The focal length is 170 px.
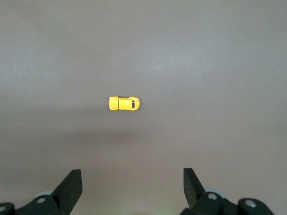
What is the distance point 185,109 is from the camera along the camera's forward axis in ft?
1.991

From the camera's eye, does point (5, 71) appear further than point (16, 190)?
No

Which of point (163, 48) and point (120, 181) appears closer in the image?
point (163, 48)

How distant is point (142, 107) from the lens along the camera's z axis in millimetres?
610

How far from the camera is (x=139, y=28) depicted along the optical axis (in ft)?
1.876

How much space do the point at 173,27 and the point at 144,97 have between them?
0.251 m

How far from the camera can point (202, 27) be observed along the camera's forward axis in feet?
1.859

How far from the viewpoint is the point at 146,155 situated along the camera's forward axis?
0.634 meters

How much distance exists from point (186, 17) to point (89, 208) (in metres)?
0.779

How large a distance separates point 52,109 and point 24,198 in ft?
1.229

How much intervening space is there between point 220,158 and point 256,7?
520mm

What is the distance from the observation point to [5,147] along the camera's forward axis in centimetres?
64.0

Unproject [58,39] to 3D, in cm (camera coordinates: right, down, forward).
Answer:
(-29.1, -23.4, 58.2)

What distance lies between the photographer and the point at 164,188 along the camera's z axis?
0.651 meters

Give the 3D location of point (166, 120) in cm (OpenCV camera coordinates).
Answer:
(7.7, 4.3, 61.4)

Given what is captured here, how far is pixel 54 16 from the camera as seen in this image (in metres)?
0.572

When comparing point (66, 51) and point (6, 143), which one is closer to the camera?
point (66, 51)

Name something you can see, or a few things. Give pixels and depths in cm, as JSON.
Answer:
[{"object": "yellow beetle car", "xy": [124, 103], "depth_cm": 56.8}]
